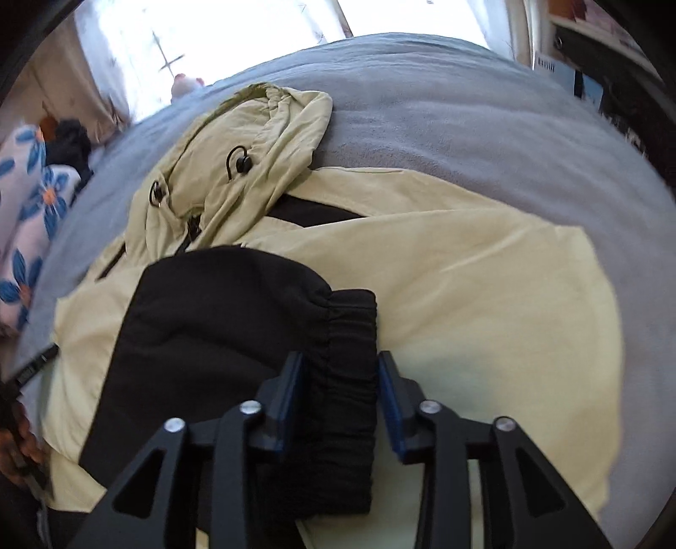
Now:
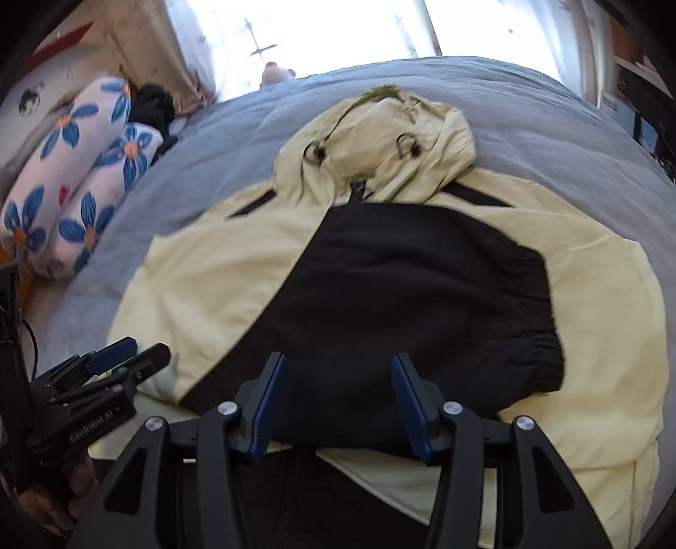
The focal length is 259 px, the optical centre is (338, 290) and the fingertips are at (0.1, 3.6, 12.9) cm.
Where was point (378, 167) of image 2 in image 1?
[206, 197]
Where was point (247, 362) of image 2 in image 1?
[100, 436]
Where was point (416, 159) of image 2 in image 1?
[244, 178]
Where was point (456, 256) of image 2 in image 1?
[248, 322]
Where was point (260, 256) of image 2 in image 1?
[102, 330]
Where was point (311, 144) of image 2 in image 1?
[155, 182]
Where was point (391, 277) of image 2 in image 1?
[170, 357]
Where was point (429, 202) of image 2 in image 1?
[242, 238]
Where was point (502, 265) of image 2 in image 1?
[304, 329]
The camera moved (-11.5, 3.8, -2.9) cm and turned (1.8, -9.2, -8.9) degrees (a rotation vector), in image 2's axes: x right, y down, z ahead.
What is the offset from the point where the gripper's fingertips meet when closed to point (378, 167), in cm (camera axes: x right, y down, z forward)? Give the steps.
In image 1: (206, 197)
Lens distortion: too large to triangulate
Depth by eye ≈ 25.2 cm
Right of the camera ≈ 4.3 cm
Down from the camera ≈ -13.2 cm
From the fingertips = (right, down, depth) - fingertips = (4.3, -13.2, 25.2) - (0.1, 3.6, 12.9) = (4.2, -16.8, 12.3) cm
Would the fingertips close on that exact spot? no
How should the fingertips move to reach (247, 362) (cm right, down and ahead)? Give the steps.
In image 1: (100, 436)
Lens distortion: too large to triangulate
Depth by eye ≈ 16.3 cm
Right of the camera ≈ -6.2 cm
Down from the camera ≈ 4.9 cm
From the fingertips = (right, down, depth) - fingertips = (-6.2, 4.9, 16.3) - (0.1, 3.6, 12.9) = (-6.3, 1.3, 3.4) cm
Would the fingertips close on that exact spot? no
